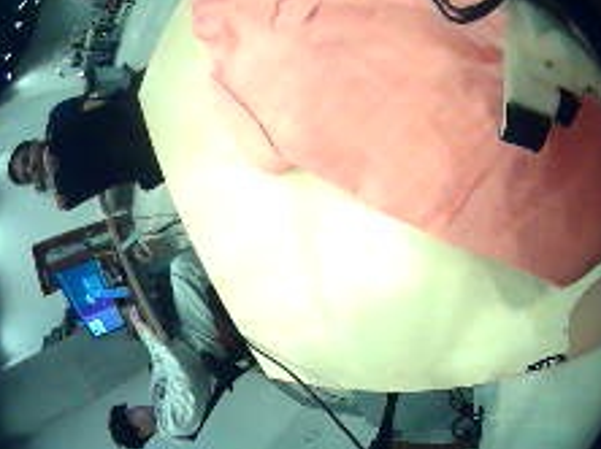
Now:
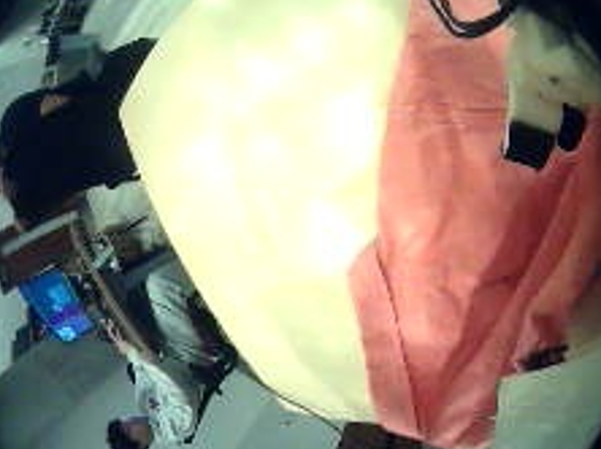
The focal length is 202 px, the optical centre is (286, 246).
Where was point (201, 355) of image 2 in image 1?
[217, 347]
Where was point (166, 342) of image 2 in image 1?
[182, 327]
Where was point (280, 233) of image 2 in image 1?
[218, 112]
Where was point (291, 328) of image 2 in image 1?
[240, 218]
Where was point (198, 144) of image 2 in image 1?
[178, 83]
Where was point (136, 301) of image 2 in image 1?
[160, 287]
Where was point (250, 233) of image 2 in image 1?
[203, 126]
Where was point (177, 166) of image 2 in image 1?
[168, 106]
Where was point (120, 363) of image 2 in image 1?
[147, 364]
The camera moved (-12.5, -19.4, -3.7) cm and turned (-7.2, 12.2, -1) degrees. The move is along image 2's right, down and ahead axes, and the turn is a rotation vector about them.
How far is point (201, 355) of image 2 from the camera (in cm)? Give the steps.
In image 1: (217, 347)
Lens distortion: too large to triangulate
Depth by eye: about 97.7 cm
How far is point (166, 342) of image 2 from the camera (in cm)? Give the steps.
In image 1: (182, 327)
Lens distortion: too large to triangulate
Depth by eye: about 90.3 cm
